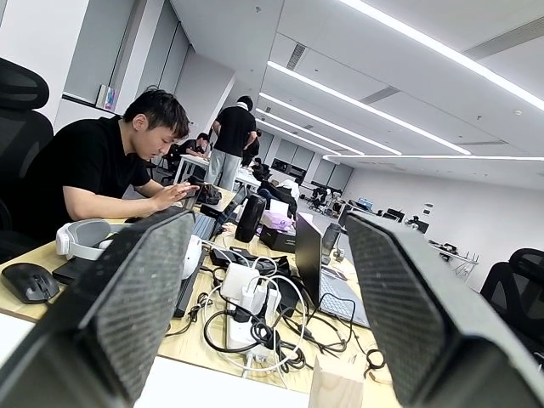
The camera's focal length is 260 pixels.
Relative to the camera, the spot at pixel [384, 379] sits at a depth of 605 mm.
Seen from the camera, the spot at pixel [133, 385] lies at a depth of 63 mm.
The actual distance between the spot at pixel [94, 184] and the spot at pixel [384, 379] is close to 1035 mm.
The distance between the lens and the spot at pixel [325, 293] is 948 mm.
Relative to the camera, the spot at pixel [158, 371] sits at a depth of 417 mm.
